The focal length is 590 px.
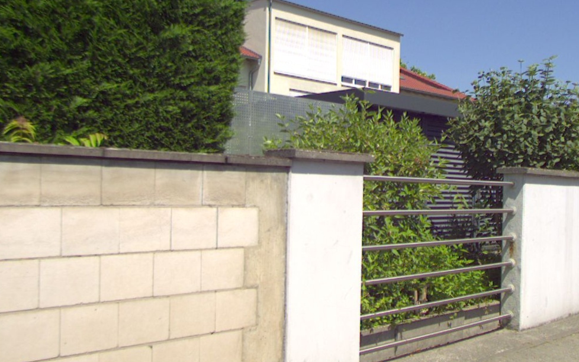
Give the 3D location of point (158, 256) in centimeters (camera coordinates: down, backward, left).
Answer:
(41, -333, 73)

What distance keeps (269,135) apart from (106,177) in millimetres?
3615

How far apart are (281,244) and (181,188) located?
80 cm

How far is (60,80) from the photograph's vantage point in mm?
3807

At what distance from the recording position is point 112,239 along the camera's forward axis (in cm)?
316

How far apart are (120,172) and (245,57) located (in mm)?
1774

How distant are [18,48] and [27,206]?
1.21 m

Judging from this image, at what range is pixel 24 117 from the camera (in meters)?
3.72

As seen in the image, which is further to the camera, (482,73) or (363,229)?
(482,73)

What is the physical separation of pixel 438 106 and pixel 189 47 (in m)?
5.11

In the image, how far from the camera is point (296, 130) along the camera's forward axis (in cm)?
595

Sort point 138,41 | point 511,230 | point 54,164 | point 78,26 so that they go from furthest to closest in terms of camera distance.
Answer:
1. point 511,230
2. point 138,41
3. point 78,26
4. point 54,164

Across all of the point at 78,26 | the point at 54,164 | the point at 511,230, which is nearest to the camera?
the point at 54,164

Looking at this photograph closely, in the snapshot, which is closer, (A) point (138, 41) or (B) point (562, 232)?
(A) point (138, 41)

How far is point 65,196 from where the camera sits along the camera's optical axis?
3.03m

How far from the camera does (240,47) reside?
15.6 feet

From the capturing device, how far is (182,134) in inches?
175

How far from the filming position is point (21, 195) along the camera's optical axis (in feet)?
9.49

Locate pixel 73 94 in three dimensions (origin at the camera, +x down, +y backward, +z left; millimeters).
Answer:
(-537, -3885, 1399)

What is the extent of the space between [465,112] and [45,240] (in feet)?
17.2

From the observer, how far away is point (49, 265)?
2.98 m

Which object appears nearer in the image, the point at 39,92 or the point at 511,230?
the point at 39,92

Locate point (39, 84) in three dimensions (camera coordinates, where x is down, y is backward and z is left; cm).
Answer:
(-58, -374, 156)
